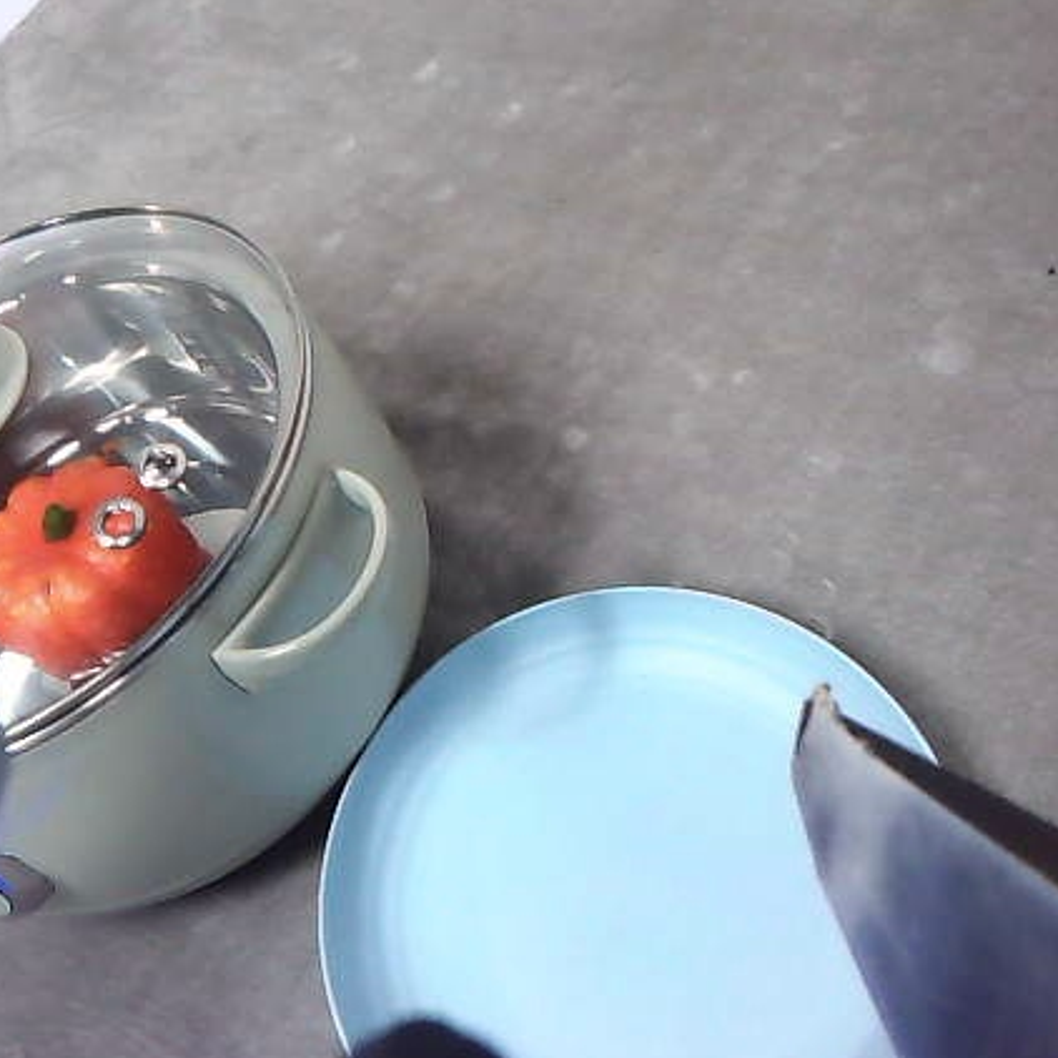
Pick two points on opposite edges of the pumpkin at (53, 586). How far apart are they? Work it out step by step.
Real span ≈ 7.4 cm
Opposite edges: (0, 644), (146, 489)
Apparent span = √((146 − 0)² + (644 − 489)²) = 213 px
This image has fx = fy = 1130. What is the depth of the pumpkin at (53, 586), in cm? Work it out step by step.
Distance = focal length × real span ÷ apparent span = 1130 × 7.4 ÷ 213 = 39.3 cm
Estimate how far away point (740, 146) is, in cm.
54.3
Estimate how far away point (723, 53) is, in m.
0.585
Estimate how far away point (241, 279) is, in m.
0.409
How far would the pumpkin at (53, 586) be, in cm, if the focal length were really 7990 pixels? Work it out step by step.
Distance = focal length × real span ÷ apparent span = 7990 × 7.4 ÷ 213 = 277.6 cm
